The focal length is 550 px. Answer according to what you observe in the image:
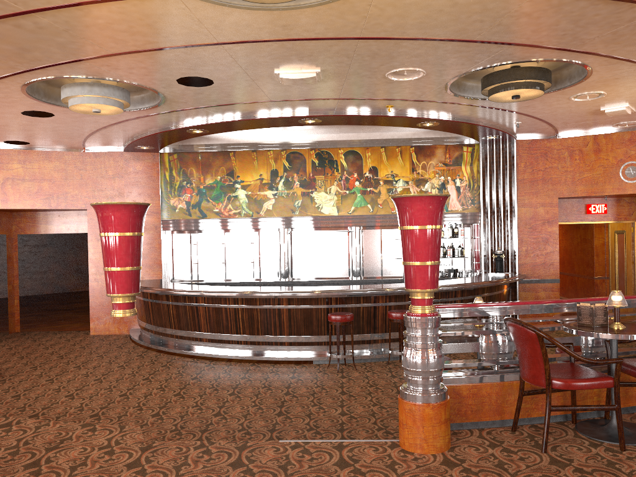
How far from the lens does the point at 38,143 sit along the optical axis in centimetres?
992

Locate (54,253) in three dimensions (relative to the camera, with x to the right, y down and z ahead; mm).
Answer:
(-10025, 264, 20941)

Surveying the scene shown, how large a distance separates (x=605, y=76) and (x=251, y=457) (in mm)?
5877

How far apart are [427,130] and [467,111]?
96.7 inches

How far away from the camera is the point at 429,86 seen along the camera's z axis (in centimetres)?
673

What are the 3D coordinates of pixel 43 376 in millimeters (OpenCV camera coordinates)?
(-3686, 1751, 7386)

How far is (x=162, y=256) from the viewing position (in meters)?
10.9

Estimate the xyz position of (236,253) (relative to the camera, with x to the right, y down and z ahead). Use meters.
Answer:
(-1.63, 0.15, 11.09)

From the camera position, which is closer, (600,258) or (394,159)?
(394,159)

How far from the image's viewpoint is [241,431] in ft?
16.7

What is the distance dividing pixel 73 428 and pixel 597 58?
6.06 m

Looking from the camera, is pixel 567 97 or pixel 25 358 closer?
pixel 567 97

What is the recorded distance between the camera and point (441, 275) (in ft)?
34.7

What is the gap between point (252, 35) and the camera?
4961mm

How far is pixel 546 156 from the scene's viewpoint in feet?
33.8

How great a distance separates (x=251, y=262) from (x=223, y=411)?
5359mm

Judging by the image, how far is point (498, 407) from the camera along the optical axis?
3905 millimetres

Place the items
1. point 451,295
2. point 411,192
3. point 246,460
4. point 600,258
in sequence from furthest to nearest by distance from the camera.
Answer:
point 600,258
point 411,192
point 451,295
point 246,460

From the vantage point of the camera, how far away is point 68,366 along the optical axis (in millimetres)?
7997

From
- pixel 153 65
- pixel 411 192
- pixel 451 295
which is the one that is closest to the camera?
pixel 153 65

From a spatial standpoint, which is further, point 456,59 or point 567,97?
point 567,97

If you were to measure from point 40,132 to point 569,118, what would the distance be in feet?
28.0

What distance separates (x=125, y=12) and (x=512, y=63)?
12.8 ft
